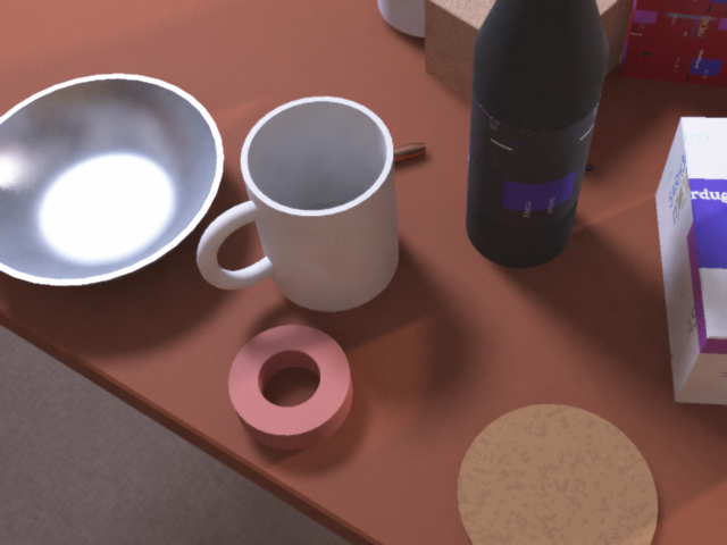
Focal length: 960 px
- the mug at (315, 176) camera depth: 54 cm
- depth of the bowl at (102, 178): 58 cm
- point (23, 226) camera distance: 56 cm
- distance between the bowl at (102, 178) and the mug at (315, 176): 14 cm
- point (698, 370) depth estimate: 45 cm
